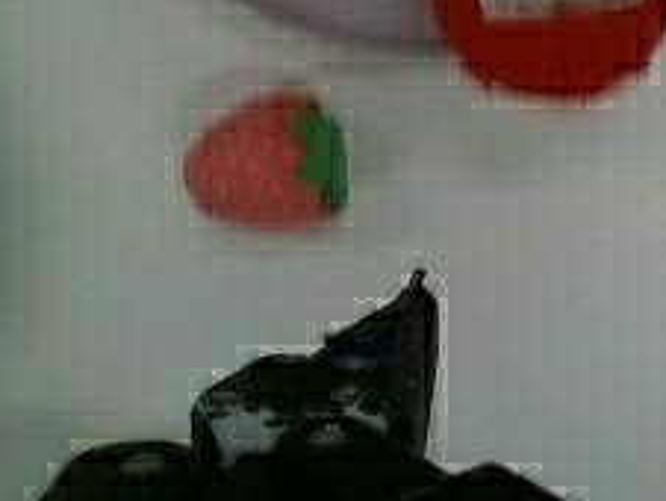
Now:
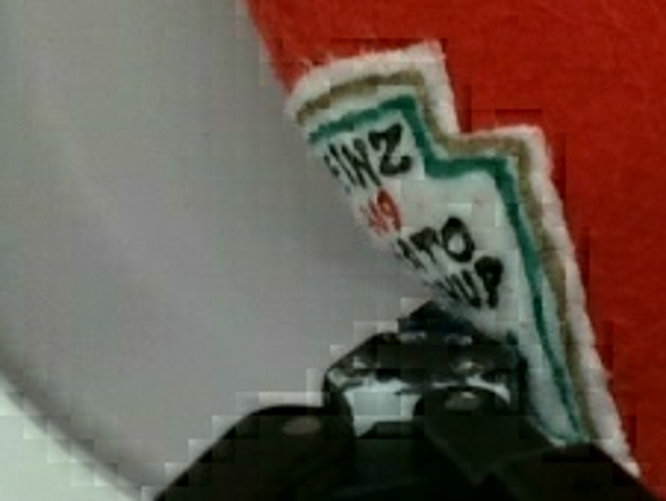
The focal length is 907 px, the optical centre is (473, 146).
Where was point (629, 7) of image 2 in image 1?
out of view
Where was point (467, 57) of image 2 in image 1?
out of view
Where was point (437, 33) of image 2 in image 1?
out of view
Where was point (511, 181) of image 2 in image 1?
out of view
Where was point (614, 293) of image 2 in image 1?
out of view
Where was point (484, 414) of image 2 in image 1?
on the gripper
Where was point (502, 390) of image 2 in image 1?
on the gripper
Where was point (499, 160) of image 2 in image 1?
out of view
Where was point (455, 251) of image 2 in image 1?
out of view
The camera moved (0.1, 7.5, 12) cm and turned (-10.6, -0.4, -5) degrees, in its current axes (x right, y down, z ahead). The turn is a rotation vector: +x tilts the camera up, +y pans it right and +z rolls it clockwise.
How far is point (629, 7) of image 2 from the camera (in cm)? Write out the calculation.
Match in image 1: out of view, so can't triangulate
Depth by eye ~ 12.1 cm
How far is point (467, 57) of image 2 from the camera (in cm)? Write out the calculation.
Match in image 1: out of view, so can't triangulate
Depth by eye ~ 12.2 cm
